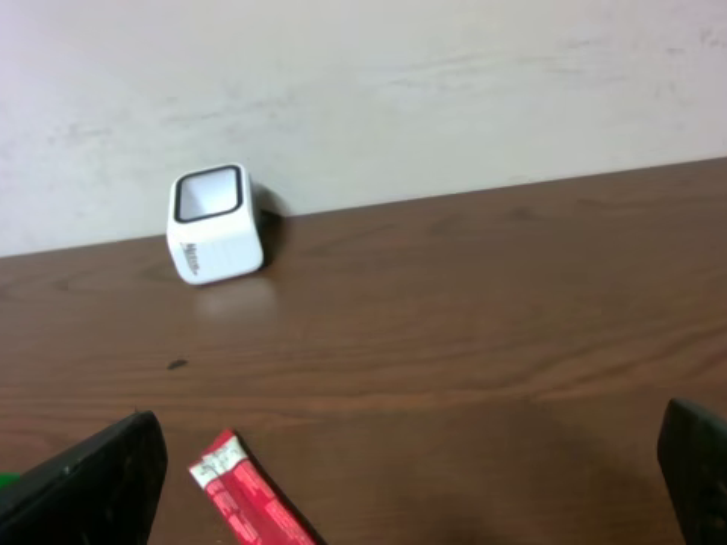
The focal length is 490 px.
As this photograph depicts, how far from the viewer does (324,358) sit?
38.6 centimetres

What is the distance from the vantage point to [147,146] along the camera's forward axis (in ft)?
2.008

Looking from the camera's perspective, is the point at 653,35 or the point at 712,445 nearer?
the point at 712,445

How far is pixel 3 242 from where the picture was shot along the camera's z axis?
709mm

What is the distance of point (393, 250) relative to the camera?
511mm

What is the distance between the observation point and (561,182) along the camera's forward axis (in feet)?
1.875

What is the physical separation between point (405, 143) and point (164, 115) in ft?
0.928

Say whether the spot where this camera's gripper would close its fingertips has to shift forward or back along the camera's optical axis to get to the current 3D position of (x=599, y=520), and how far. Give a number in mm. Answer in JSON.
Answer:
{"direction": "forward", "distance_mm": 138}

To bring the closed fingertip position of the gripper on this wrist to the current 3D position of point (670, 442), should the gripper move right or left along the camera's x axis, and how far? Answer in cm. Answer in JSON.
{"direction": "right", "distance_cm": 4.8}

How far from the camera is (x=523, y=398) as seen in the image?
30.7cm

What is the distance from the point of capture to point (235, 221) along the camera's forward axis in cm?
50.2

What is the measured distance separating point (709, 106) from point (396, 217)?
374mm

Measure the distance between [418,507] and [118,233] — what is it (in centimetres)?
57.9

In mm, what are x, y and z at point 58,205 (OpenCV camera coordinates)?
(-395, -88, 668)

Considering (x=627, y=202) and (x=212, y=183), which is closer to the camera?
(x=627, y=202)

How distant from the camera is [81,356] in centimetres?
45.8

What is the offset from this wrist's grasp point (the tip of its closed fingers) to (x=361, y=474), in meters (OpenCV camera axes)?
(-0.008, 0.083, 0.193)

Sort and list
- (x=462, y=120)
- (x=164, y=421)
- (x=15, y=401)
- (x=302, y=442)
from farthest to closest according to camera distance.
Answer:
(x=462, y=120) > (x=15, y=401) > (x=164, y=421) > (x=302, y=442)

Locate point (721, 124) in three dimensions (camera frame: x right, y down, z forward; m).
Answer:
(0.408, -0.169, 0.524)

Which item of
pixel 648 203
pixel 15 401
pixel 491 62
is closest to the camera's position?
pixel 15 401

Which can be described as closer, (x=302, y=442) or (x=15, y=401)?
(x=302, y=442)

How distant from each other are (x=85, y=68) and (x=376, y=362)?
48.3 cm

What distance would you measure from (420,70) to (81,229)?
0.491 metres

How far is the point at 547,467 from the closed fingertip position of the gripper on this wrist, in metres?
0.207

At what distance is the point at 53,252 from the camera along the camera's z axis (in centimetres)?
69.6

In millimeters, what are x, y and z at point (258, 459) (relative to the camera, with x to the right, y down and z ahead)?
(-65, 117, 314)

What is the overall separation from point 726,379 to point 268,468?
0.287 m
